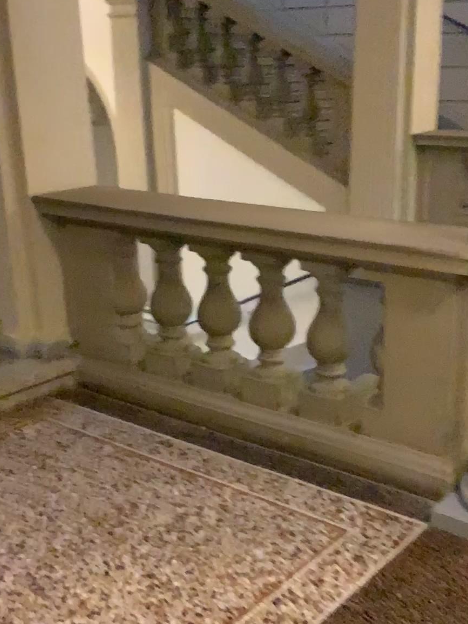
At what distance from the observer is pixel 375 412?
302cm

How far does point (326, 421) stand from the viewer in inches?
125

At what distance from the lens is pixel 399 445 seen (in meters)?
2.92

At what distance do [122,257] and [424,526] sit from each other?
1.73m

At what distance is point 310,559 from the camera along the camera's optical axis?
2.56 meters

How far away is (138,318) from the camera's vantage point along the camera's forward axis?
146 inches

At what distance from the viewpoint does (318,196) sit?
3448mm

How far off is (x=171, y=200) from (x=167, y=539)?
138 cm

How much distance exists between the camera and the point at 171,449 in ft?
10.9

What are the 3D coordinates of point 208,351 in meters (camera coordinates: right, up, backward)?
(-0.10, -0.16, -3.53)

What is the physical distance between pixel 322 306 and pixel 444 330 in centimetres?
53

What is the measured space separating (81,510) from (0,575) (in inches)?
16.2

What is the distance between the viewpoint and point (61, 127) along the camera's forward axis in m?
3.78

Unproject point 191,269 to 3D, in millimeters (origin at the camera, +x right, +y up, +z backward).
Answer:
(-169, 169, -3522)

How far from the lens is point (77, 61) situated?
3736 mm

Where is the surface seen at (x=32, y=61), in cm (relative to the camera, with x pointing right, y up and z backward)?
(-83, 103, -369)
